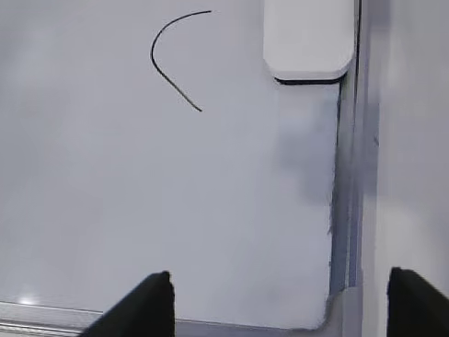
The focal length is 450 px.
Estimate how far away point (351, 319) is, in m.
0.27
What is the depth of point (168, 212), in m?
0.30
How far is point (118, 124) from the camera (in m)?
0.33
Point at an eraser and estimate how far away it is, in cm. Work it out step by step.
Location: (309, 38)
Edges: (263, 41), (353, 41)
Size in pixels = 353 - 263 = 90 px
Actual size ≈ 6.0 cm
Distance = focal length · actual size / size in pixels = 450 · 6.0 / 90 = 30.0 cm
